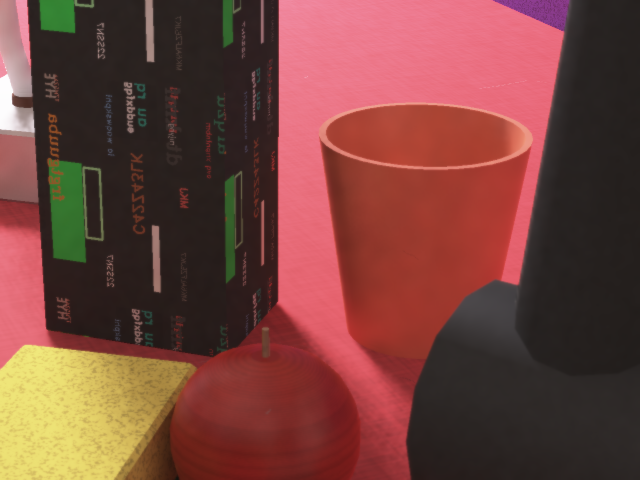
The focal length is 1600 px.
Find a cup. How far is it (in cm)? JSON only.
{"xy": [419, 214], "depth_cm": 64.6}
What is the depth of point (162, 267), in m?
0.672
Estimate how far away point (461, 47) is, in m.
1.152
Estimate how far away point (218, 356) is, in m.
0.553
